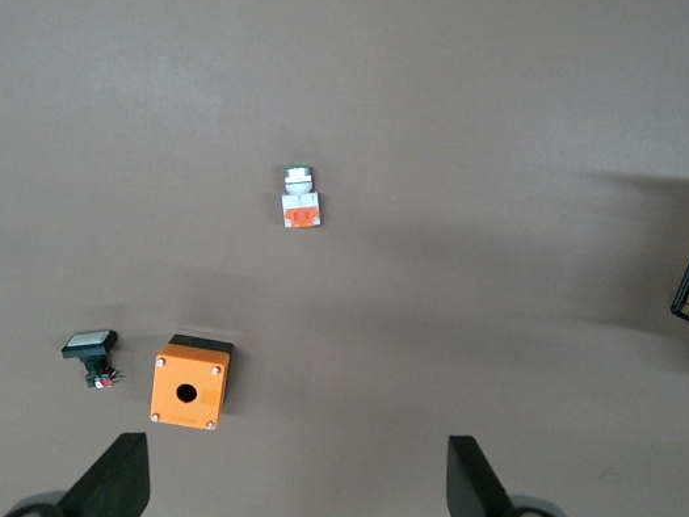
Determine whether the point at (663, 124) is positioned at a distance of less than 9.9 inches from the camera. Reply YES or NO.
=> NO
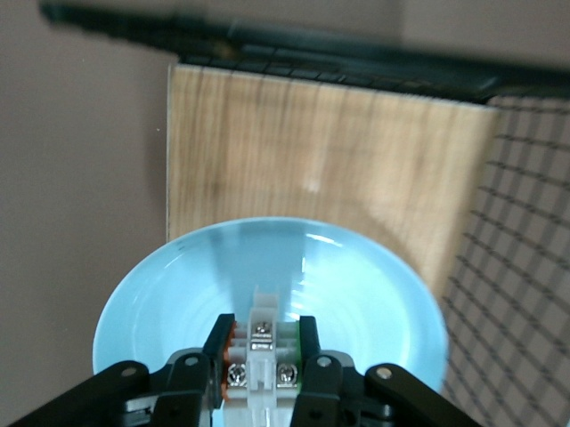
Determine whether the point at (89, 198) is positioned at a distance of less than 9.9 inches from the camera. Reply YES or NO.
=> NO
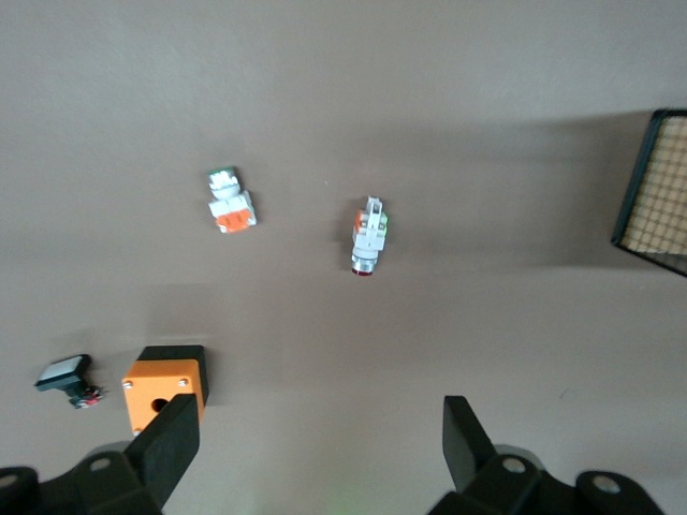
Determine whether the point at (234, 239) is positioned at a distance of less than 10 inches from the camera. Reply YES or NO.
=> NO
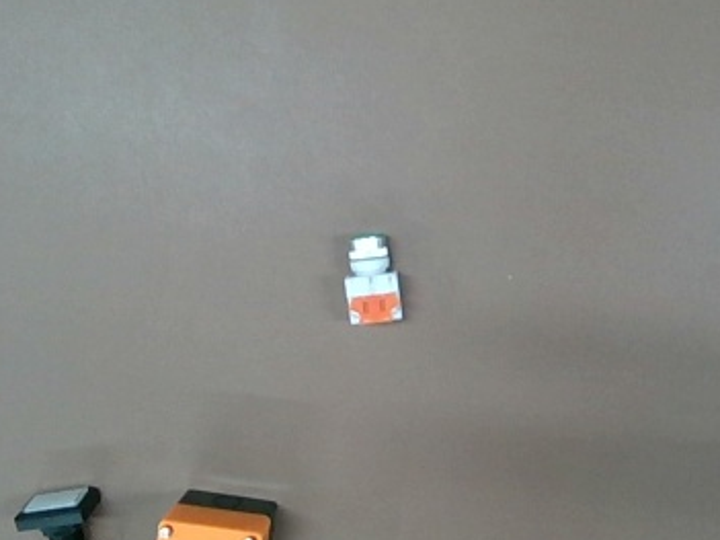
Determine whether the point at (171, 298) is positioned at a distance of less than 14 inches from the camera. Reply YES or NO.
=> NO
